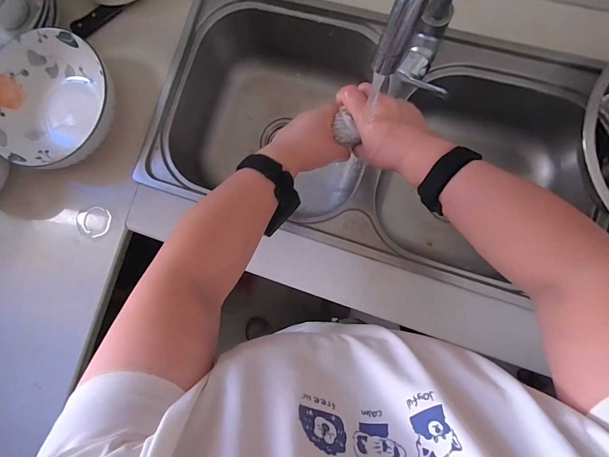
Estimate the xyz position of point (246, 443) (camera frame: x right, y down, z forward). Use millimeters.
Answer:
(-32, 119, 175)

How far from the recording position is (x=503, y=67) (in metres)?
0.55

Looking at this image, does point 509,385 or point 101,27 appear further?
point 101,27

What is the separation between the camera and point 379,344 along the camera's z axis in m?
0.27

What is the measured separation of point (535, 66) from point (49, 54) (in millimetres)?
815

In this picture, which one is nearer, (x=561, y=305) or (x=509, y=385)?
(x=509, y=385)

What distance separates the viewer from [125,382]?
190mm

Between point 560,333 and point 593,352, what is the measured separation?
27 mm

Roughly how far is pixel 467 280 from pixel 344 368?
1.110ft

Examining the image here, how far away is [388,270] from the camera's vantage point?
1.764 feet

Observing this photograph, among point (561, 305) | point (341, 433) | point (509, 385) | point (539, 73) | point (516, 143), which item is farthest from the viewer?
point (516, 143)

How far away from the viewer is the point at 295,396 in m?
0.21

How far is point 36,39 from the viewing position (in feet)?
1.76

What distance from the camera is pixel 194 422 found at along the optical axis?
183 millimetres

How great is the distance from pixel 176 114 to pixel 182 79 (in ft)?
0.20

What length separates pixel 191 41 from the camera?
58.1cm

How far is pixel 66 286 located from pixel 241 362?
0.54 meters

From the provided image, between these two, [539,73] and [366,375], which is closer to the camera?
[366,375]

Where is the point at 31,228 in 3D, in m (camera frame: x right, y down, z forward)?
(-0.493, 0.000, 0.565)

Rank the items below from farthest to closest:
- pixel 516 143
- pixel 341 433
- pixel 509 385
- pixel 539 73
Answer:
pixel 516 143 → pixel 539 73 → pixel 509 385 → pixel 341 433

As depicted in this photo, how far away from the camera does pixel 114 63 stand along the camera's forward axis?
0.57m

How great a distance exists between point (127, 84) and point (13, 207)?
0.30 m

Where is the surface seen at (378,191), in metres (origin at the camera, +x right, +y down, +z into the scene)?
(0.144, -0.071, 0.654)
